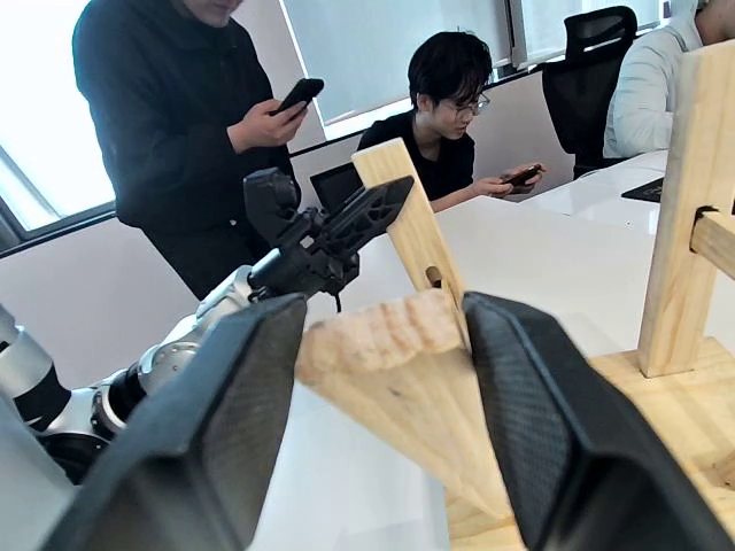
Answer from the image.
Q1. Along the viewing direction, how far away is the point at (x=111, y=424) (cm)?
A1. About 29.9 centimeters

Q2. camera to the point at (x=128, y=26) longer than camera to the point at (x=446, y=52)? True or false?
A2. False

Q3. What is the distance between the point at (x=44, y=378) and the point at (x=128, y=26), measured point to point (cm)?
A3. About 77.3 centimeters

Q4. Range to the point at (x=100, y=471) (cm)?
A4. About 5.0 centimeters

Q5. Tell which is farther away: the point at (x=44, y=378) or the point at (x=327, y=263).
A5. The point at (x=44, y=378)

